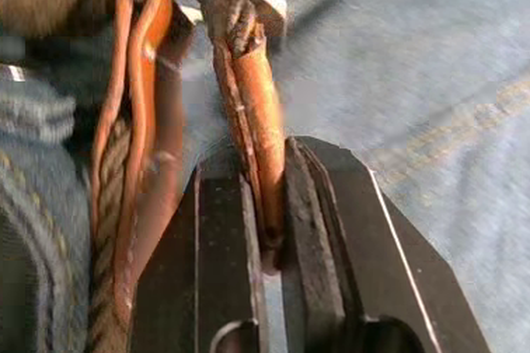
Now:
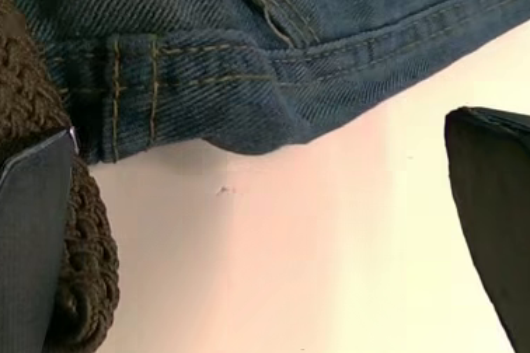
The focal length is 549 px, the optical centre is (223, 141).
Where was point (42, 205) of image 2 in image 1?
on the gripper
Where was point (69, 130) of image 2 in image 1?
on the gripper
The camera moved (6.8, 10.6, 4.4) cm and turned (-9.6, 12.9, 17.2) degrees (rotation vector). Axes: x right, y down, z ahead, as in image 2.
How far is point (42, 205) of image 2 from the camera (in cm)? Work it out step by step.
Match in image 1: it moves with the camera, so can't triangulate
Estimated depth: about 8.0 cm
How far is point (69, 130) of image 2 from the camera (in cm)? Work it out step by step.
Match in image 1: it moves with the camera, so can't triangulate
Estimated depth: about 9.2 cm
